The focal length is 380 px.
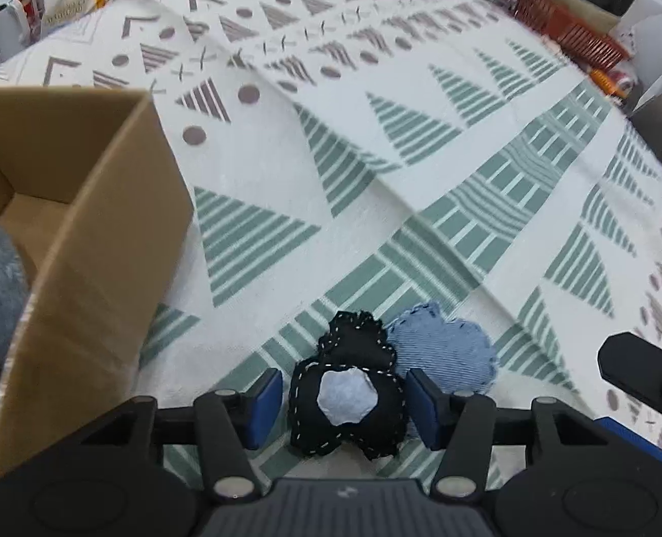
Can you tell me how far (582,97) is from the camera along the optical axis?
35.3cm

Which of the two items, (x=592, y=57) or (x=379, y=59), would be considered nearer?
(x=379, y=59)

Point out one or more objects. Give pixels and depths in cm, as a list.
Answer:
- cardboard box [95,232]: 10.3 cm

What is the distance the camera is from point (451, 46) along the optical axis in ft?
1.067

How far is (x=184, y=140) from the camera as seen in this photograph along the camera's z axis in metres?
0.227

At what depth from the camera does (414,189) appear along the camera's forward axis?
0.233 m

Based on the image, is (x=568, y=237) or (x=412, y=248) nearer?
(x=412, y=248)

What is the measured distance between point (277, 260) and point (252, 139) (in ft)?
0.282

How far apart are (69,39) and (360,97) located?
0.965 feet

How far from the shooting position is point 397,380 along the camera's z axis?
0.540ft

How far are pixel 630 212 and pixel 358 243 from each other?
282mm

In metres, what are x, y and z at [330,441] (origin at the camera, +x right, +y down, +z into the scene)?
(-0.001, 0.076, 0.154)

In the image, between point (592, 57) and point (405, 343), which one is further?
point (592, 57)

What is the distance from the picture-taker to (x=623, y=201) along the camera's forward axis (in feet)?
0.923

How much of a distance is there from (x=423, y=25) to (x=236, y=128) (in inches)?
9.84

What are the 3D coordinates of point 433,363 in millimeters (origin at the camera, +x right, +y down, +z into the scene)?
(49, 45, 172)

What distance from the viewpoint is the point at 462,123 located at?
0.277 metres

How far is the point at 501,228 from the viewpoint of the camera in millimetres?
231
